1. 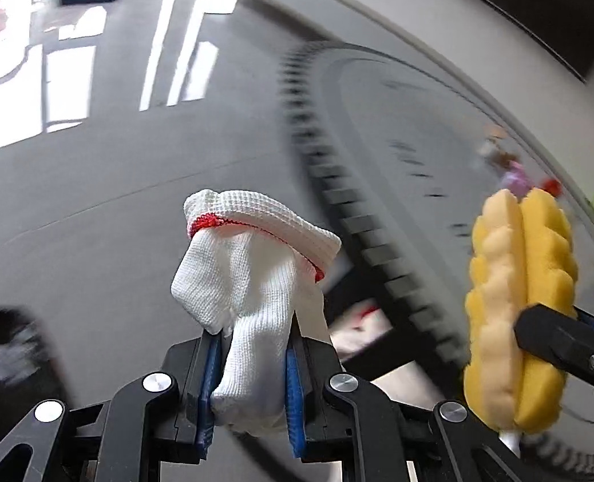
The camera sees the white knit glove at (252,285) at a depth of 4.1 in.
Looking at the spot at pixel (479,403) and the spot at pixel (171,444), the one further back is the spot at pixel (479,403).
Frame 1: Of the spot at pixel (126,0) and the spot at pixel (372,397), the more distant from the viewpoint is the spot at pixel (126,0).
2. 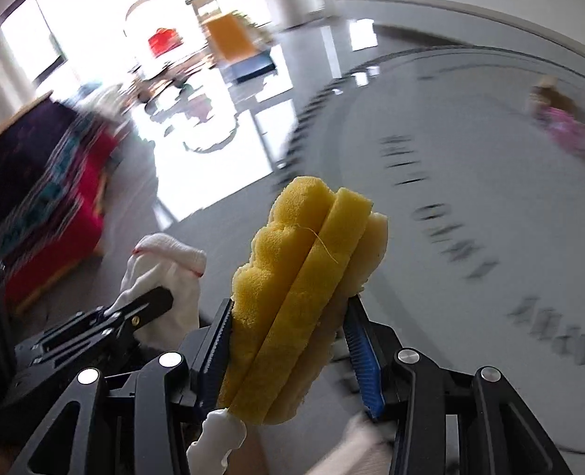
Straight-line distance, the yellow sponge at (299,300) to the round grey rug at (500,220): 7.7 in.
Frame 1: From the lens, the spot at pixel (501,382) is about 4.5 in away.
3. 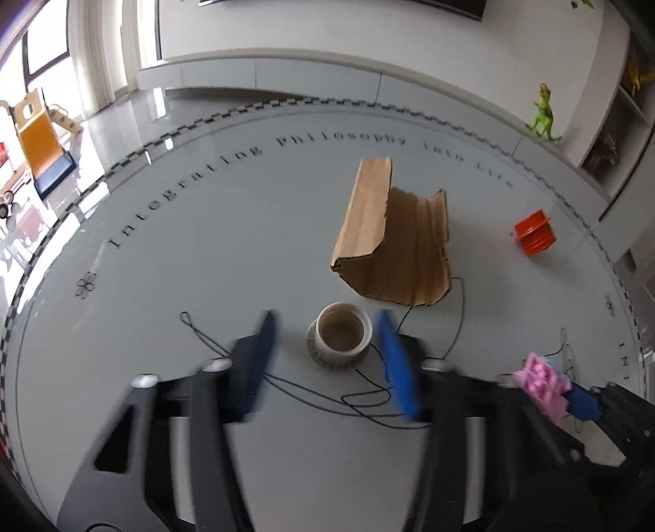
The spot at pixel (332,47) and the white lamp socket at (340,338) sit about 57.1 in from each other.
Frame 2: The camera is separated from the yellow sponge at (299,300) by 3.8 in.
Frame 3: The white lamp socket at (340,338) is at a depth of 5.0 in.
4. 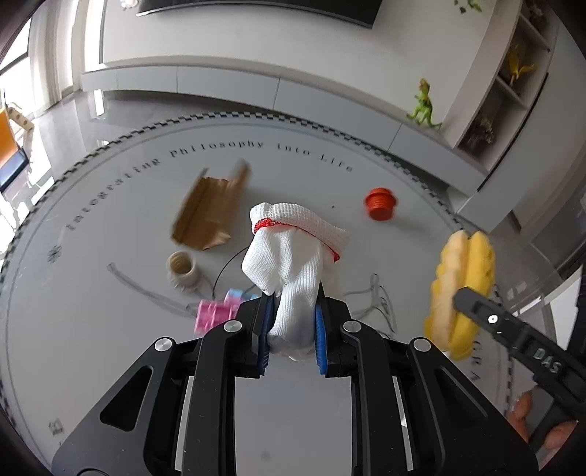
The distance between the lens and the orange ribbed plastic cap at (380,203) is 10.8 in.
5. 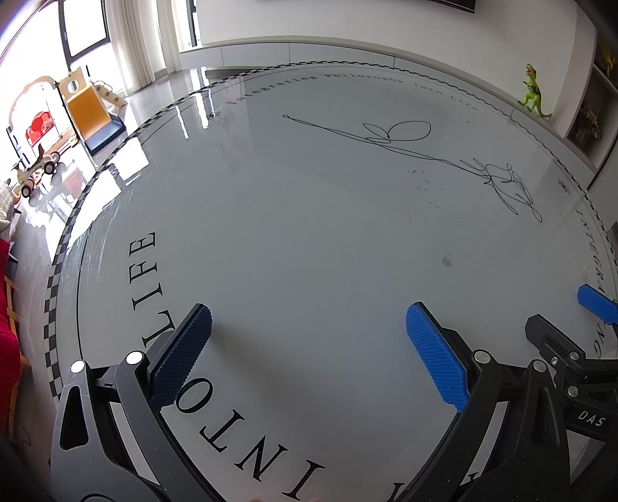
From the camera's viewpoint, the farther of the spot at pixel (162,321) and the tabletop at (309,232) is the tabletop at (309,232).
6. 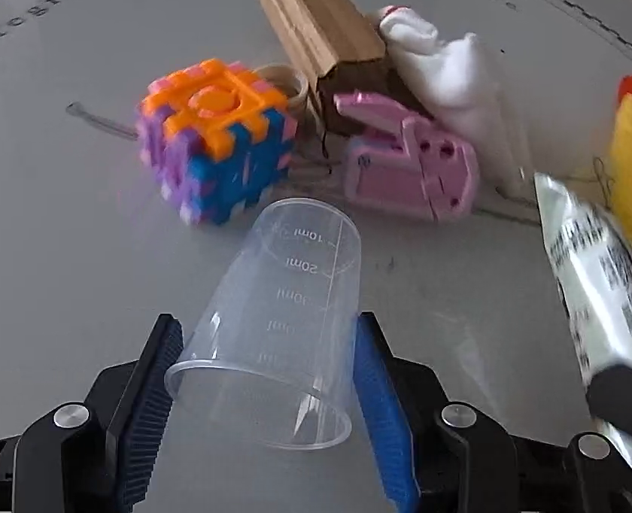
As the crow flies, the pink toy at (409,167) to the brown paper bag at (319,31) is 2.3 in.
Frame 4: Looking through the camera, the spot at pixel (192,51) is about 41.3 in away.
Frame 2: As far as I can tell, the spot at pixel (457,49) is 17.1 in from the camera.
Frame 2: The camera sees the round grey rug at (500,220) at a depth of 7.5 in.
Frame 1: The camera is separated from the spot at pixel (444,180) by 13.6 in.
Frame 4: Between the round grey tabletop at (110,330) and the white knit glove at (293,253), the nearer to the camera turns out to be the white knit glove.
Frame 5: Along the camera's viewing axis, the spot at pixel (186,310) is 4.4 in out.
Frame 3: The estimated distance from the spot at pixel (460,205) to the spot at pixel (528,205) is 5.3 in.
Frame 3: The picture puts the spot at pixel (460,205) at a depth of 8.5 in.
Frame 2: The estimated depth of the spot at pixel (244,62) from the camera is 76.9 in.
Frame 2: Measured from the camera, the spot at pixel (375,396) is 2.6 in away.
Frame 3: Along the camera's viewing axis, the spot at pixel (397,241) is 6.7 in out.
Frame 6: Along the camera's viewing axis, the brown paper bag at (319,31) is 6.1 in out.
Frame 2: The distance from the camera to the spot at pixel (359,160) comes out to 10.9 in.
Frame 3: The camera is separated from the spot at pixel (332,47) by 38.6 in.
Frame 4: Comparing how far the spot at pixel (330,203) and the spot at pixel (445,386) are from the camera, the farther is the spot at pixel (330,203).
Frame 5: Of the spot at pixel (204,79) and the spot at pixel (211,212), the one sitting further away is the spot at pixel (204,79).
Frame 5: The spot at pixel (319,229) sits 5.6 in from the camera.
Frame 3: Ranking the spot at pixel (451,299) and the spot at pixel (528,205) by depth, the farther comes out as the spot at pixel (528,205).
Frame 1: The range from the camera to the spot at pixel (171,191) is 29.3 in.
